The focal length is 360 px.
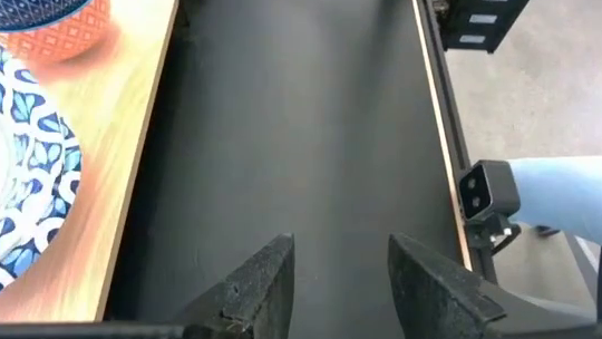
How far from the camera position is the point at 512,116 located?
4.817ft

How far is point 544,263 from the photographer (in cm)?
117.3

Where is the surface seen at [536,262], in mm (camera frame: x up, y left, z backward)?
(-313, -793, -1174)

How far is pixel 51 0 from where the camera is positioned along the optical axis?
0.928ft

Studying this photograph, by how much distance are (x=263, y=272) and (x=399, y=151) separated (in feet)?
1.04

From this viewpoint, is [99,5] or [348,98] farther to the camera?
[348,98]

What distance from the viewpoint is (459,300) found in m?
0.06

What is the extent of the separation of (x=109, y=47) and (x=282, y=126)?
184 millimetres

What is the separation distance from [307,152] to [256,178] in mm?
58

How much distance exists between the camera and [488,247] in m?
0.32

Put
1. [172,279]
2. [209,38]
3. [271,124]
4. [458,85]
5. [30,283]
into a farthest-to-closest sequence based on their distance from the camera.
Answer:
[458,85] → [209,38] → [271,124] → [172,279] → [30,283]

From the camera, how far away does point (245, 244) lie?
12.37 inches

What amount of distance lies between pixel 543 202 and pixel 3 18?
464mm

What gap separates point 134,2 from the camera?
1.285 ft

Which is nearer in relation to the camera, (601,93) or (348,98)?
(348,98)

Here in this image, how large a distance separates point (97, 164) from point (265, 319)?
282mm

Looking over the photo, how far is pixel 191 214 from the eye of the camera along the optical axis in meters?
0.33

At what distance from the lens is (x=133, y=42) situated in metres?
0.36

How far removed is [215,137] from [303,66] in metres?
0.13

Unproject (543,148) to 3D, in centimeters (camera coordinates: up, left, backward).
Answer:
(8.2, -95.9, -140.0)

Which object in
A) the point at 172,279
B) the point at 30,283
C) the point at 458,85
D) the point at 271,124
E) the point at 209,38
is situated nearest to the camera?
the point at 30,283

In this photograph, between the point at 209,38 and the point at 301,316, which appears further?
the point at 209,38

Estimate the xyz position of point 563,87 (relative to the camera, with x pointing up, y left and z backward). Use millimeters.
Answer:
(362, -1160, -1569)
